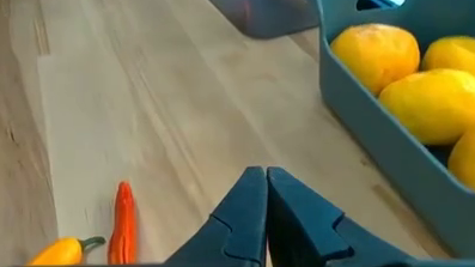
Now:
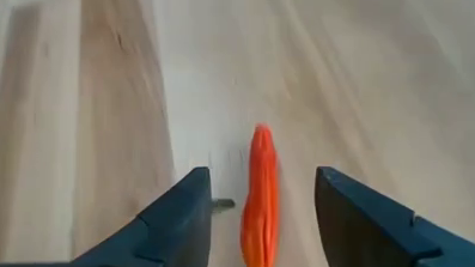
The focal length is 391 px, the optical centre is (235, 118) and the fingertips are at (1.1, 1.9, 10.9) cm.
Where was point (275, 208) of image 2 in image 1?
[133, 237]
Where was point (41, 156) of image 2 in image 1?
out of view
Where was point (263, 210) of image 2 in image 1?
[123, 237]
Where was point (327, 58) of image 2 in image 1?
[174, 137]
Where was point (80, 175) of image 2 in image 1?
out of view
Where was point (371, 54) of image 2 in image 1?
[205, 133]
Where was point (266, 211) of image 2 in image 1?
[125, 238]
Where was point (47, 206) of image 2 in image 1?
out of view
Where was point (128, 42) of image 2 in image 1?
[19, 136]
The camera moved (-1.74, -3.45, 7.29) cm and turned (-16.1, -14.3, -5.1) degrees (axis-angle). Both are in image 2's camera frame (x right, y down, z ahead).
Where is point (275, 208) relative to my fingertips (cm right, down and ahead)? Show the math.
Same point in image 1: (133, 237)
Lens distortion: small
Corrected for the turn = (133, 237) rotated by (16.1, 14.3, 5.1) degrees = (231, 117)
Shift in y = 117 - 208 = -91 px
Pixels from centre = 117 - 118 = -1 px
Depth = (focal length · move down - pixels from centre · move ahead) / shift = (391 · (-3.45) - (-1) · 7.29) / (-91) = (-1348.95 - (-7.29)) / (-91) = -1341.66 / (-91) = 14.7 cm
Right of the camera = (x - centre x) · depth / focal length = (275 - 235) · 14.7 / 391 = 1.5 cm
Down from the camera = (y - centre y) · depth / focal length = (208 - 118) · 14.7 / 391 = 3.4 cm
Offset = (right, down, depth) - fingertips = (1.5, 3.4, 14.7) - (1.1, 1.9, 10.9) = (0.4, 1.5, 3.8) cm
Between the fingers? no
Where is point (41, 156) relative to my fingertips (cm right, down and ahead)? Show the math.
Same point in image 1: out of view, so can't triangulate
Estimated depth ≈ 17.6 cm
Right of the camera = (x - centre x) · depth / focal length = (41 - 235) · 17.6 / 391 = -8.7 cm
Down from the camera = (y - centre y) · depth / focal length = (156 - 118) · 17.6 / 391 = 1.7 cm
Offset = (right, down, depth) - fingertips = (-8.7, 1.7, 17.6) - (1.1, 1.9, 10.9) = (-9.8, -0.2, 6.7) cm
Between the fingers? no
